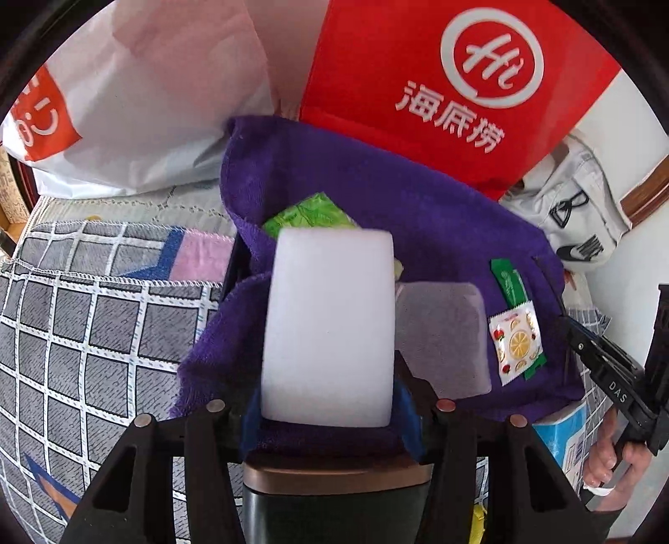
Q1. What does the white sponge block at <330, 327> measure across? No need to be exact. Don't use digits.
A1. Five centimetres.

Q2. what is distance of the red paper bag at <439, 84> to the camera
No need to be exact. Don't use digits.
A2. Twelve centimetres.

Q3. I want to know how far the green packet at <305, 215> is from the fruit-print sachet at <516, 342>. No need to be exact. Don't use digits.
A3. Twenty-one centimetres.

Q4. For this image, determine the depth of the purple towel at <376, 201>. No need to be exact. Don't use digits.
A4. Nineteen centimetres.

